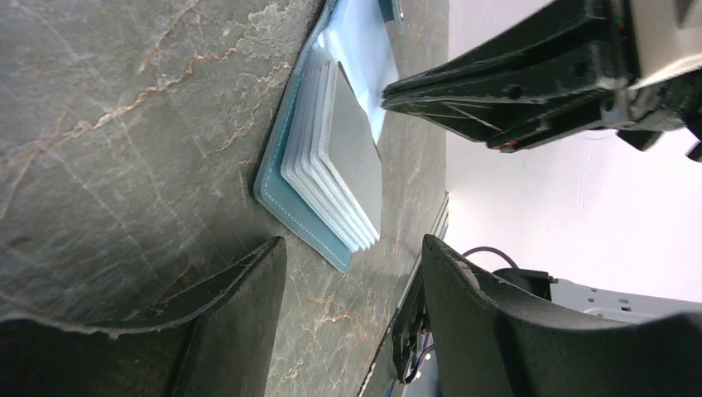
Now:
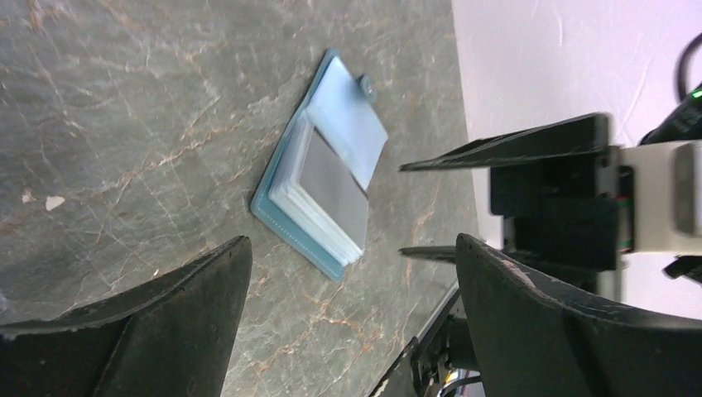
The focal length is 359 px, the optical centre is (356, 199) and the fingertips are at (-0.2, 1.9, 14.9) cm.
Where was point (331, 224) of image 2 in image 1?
[354, 206]
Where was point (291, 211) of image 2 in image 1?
[310, 192]
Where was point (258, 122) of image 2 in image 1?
[263, 47]
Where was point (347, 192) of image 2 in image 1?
[366, 156]
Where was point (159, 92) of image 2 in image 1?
out of view
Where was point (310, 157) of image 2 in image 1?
[335, 110]
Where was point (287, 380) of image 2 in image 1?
out of view
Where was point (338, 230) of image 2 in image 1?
[359, 212]
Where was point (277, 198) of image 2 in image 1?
[295, 175]
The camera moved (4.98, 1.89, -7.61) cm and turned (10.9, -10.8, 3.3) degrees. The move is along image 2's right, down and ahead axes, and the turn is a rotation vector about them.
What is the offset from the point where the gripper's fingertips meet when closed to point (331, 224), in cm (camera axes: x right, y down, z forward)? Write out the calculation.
Same point in image 1: (354, 206)
Lens distortion: small
With the camera's turn undone = (354, 206) rotated by (-10.9, 10.8, -3.3) degrees = (426, 274)
Parallax in x = 426 − 331 = 95 px
Pixels from centre = 426 − 356 = 70 px
Depth = (focal length × move right − pixels from centre × move ahead) ÷ parallax = (359 × 4.98 − 70 × (-7.61)) ÷ 95 = (1787.82 − (-532.7)) ÷ 95 = 2320.52 ÷ 95 = 24.4 cm
Right of the camera = (x − centre x) × depth ÷ focal length = (331 − 356) × 24.4 ÷ 359 = -1.7 cm
Down from the camera = (y − centre y) × depth ÷ focal length = (224 − 199) × 24.4 ÷ 359 = 1.7 cm
Offset = (right, down, depth) − fingertips = (-1.7, 1.7, 24.4) − (-0.2, 1.9, 14.9) = (-1.5, -0.2, 9.5) cm
Between the fingers? no
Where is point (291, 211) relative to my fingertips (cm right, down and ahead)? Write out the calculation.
Same point in image 1: (310, 192)
Lens distortion: small
With the camera's turn undone = (310, 192) rotated by (-10.9, 10.8, -3.3) degrees = (380, 262)
Parallax in x = 380 − 291 = 89 px
Pixels from centre = 380 − 356 = 24 px
Depth = (focal length × move right − pixels from centre × move ahead) ÷ parallax = (359 × 4.98 − 24 × (-7.61)) ÷ 89 = (1787.82 − (-182.64)) ÷ 89 = 1970.46 ÷ 89 = 22.1 cm
Right of the camera = (x − centre x) × depth ÷ focal length = (291 − 356) × 22.1 ÷ 359 = -4.0 cm
Down from the camera = (y − centre y) × depth ÷ focal length = (211 − 199) × 22.1 ÷ 359 = 0.7 cm
Offset = (right, down, depth) − fingertips = (-4.0, 0.7, 22.1) − (-0.2, 1.9, 14.9) = (-3.8, -1.2, 7.2) cm
Between the fingers? no
